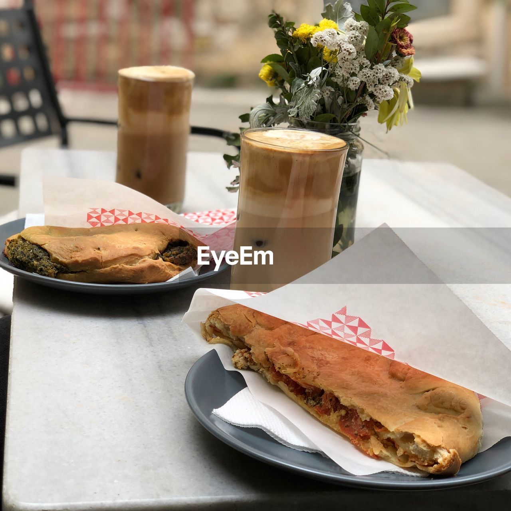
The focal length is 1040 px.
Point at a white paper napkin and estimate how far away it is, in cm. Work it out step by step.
Position in the image: (263, 420)
Edge pixels: (225, 403), (320, 451)
Span in pixels = √((320 - 225)² + (451 - 403)²) = 106 px
True span ≈ 7.0 cm
Depth = focal length × true span / span in pixels = 1040 × 7.0 / 106 = 68.7 cm
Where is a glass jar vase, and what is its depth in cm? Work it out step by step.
Position in the image: (347, 177)
Edge pixels: (336, 124), (350, 244)
Span in pixels = √((350 - 336)² + (244 - 124)²) = 121 px
True span ≈ 11.2 cm
Depth = focal length × true span / span in pixels = 1040 × 11.2 / 121 = 96.3 cm
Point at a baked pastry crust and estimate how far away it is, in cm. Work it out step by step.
Position in the image: (357, 391)
Edge pixels: (208, 317), (478, 448)
Span in pixels = √((478 - 208)² + (448 - 317)²) = 300 px
True span ≈ 20.2 cm
Depth = focal length × true span / span in pixels = 1040 × 20.2 / 300 = 70.0 cm
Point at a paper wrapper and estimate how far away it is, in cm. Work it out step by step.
Position in the image: (127, 211)
Edge pixels: (43, 194), (233, 231)
Span in pixels = √((233 - 43)² + (231 - 194)²) = 194 px
True span ≈ 17.4 cm
Depth = focal length × true span / span in pixels = 1040 × 17.4 / 194 = 93.3 cm
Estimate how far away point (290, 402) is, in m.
0.714
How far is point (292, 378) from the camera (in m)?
0.715
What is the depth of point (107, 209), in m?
0.933
